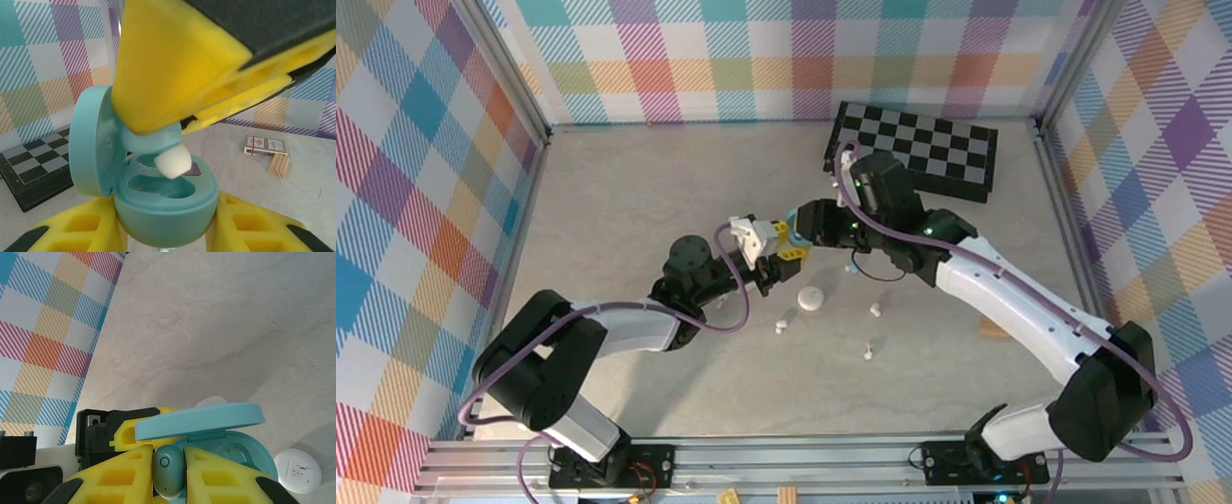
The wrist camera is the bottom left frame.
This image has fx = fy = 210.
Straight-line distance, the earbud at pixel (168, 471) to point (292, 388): 265 millimeters.
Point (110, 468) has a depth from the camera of 70 millimeters.
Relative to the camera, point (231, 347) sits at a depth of 355 millimeters.
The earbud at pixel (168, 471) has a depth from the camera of 83 millimeters.
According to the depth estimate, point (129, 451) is 83 millimeters from the camera.
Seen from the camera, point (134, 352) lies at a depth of 522 millimeters.
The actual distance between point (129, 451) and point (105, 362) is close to 546 millimeters.
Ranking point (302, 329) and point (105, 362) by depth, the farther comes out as point (105, 362).
